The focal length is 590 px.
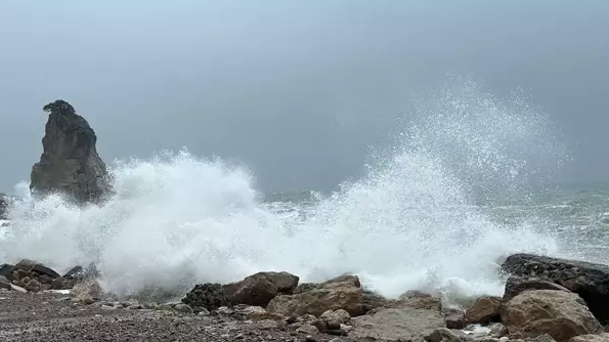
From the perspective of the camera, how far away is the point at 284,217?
18265 mm

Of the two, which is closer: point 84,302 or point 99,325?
point 99,325

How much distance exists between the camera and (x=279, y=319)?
7479mm

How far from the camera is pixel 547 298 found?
7.47 meters

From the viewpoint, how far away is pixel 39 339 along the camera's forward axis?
599 centimetres

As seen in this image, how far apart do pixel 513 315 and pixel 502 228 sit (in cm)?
711

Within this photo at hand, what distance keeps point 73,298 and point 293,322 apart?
476cm

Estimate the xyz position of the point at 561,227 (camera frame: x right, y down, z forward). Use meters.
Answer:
(8.17, 1.81, 18.60)

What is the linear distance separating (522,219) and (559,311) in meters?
14.2

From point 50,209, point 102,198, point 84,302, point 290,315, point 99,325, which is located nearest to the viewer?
point 99,325

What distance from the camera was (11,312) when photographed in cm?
843

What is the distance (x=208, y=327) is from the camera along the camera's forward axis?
6.65 m

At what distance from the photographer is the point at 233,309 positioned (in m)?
8.51

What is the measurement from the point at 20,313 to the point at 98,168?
39734 millimetres

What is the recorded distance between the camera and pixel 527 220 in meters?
19.8

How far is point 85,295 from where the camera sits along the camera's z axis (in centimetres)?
1020

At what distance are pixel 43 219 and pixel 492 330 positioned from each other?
14230mm

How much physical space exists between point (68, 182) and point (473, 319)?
1609 inches

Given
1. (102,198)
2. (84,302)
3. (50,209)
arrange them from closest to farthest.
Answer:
(84,302) → (50,209) → (102,198)

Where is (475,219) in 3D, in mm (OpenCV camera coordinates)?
(4289, 1220, 14708)

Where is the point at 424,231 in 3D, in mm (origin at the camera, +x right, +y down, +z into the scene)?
(2740, 1394, 13427)

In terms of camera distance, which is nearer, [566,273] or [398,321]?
[398,321]

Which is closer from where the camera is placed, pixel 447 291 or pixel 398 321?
pixel 398 321
